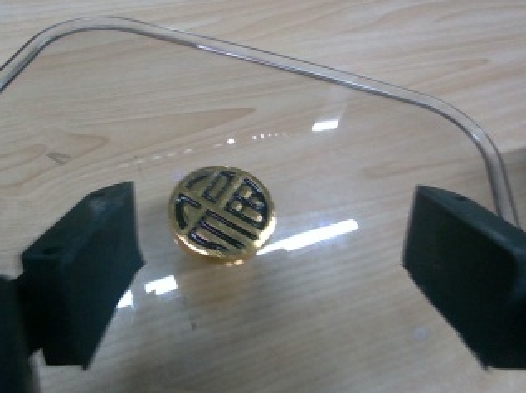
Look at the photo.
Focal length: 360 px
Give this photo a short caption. Gold and black disc between gripper fingers
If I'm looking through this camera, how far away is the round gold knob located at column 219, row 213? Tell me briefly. About 0.110 meters.
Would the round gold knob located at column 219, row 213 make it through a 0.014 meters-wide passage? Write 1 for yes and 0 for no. 0
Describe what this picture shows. A round gold object with a raised black and gold design sits on a glossy wood-grain surface, with dark gripper fingers on either side and a curved, shiny bar or tube running behind it.
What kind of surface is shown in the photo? It is a shiny, light surface with a wood-grain look.
